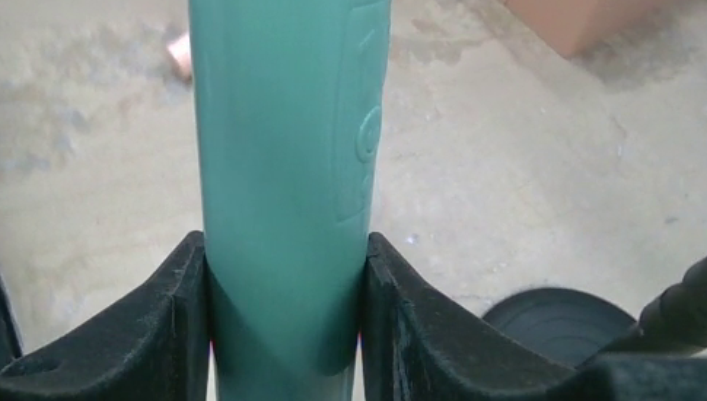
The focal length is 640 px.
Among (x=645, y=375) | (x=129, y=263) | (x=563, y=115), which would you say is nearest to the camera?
(x=645, y=375)

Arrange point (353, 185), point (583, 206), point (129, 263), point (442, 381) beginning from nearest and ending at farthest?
1. point (442, 381)
2. point (353, 185)
3. point (129, 263)
4. point (583, 206)

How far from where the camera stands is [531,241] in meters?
0.39

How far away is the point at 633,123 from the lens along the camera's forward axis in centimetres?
43.1

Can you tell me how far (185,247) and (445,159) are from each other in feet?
0.98

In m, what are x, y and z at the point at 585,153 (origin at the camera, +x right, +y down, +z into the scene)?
(0.147, -0.030, 0.419)

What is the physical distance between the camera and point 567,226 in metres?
0.39

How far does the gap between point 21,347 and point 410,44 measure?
32.1 cm

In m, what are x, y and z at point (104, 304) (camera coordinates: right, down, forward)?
(-0.145, 0.060, 0.356)

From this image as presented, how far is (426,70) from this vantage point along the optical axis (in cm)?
44.7

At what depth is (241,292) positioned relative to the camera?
0.11 m

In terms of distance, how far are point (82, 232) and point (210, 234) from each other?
0.980 feet

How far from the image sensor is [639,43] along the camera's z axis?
0.47 m

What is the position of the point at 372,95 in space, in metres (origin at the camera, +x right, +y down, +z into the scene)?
(0.003, -0.017, 0.104)

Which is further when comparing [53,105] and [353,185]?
[53,105]

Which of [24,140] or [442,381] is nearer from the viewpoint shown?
[442,381]

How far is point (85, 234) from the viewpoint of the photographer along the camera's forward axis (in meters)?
0.38

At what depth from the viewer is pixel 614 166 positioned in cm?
41.5

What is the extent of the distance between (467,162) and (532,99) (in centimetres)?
7.0

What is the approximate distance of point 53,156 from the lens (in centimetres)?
40.2

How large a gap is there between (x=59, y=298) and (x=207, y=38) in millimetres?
313

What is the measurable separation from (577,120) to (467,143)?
7.7cm

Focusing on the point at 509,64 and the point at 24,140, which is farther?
the point at 509,64
